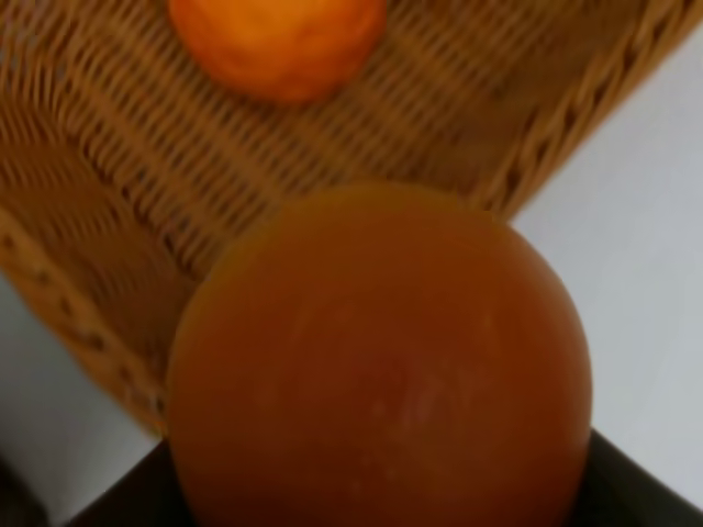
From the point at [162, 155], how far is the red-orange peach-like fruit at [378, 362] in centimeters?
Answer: About 19 cm, straight-line.
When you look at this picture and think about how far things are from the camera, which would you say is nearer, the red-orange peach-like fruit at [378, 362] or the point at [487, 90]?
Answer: The red-orange peach-like fruit at [378, 362] is closer to the camera.
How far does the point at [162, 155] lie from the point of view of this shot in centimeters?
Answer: I'd say 25 cm.
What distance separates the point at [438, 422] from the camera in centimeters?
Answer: The depth is 8 cm.
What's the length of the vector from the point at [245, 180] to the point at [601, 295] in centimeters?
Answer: Roughly 14 cm in a straight line.
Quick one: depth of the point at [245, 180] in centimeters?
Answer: That's 25 cm.
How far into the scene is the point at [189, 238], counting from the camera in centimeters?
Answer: I'd say 25 cm.
